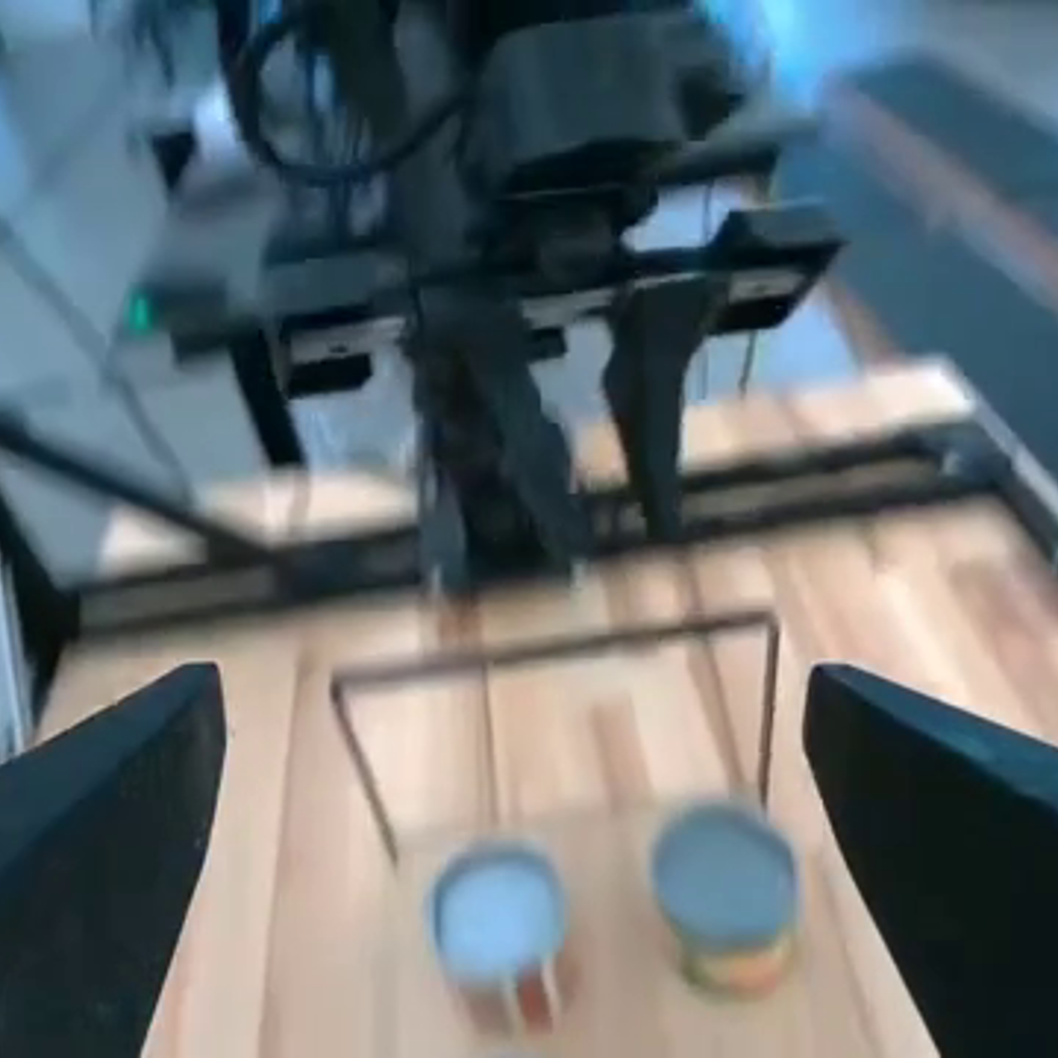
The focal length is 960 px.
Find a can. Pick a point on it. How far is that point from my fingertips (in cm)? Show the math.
Where the fingertips would meet: pixel (529, 699), depth ≈ 10.9 cm
Can: pixel (724, 877), depth ≈ 42.4 cm
Ahead = object depth - fingertip depth = 42.4 - 10.9 = 31.5 cm
Right of the fingertips ≈ 11.8 cm
Down from the fingertips ≈ 13.3 cm
Straight-line distance = √(ahead² + right² + down²) = √(31.5² + 11.8² + 13.3²) = 36.2 cm
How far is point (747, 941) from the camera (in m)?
0.410
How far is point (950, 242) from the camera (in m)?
2.766
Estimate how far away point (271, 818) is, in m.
0.605
